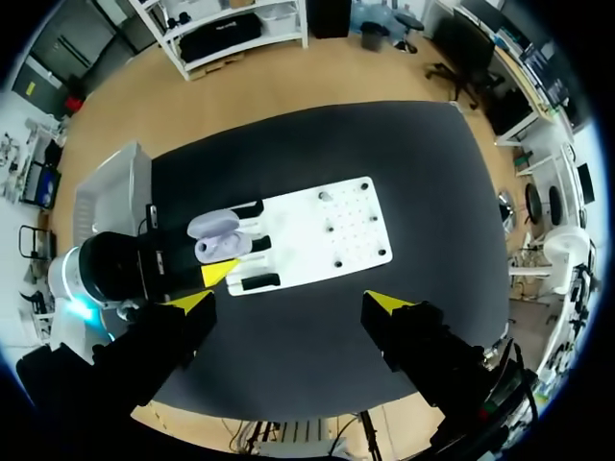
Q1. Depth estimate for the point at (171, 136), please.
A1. 51.3 in.

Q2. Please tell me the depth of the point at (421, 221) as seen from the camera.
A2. 13.4 in.

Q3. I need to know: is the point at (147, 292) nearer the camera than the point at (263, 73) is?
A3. Yes.

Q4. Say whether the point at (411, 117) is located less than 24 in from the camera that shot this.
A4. Yes.

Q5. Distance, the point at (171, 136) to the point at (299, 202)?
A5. 60.2 in.

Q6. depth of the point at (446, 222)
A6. 13.2 in.

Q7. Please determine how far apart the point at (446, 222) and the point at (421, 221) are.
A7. 2.6 in.

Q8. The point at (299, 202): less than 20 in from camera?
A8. Yes.

